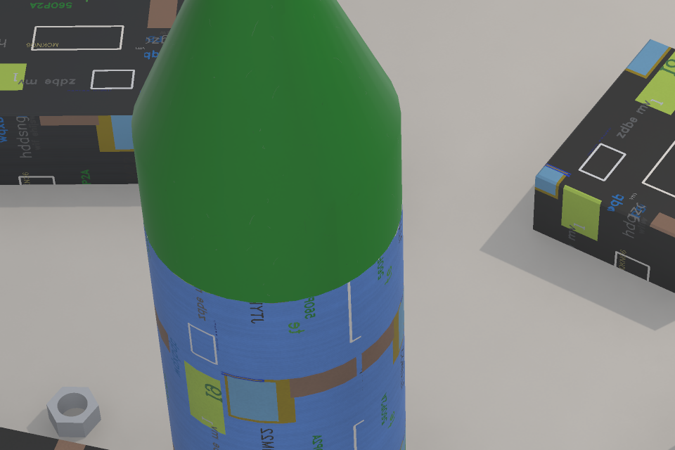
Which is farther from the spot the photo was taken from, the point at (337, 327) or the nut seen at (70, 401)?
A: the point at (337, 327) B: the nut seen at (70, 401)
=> B
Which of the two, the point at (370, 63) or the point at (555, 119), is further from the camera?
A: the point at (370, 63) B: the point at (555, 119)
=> B
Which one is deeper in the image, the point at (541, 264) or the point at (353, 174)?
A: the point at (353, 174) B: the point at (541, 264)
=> B
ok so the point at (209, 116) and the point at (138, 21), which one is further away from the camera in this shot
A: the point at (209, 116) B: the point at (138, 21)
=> B
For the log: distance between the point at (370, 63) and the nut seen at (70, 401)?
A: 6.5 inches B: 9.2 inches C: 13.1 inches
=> B
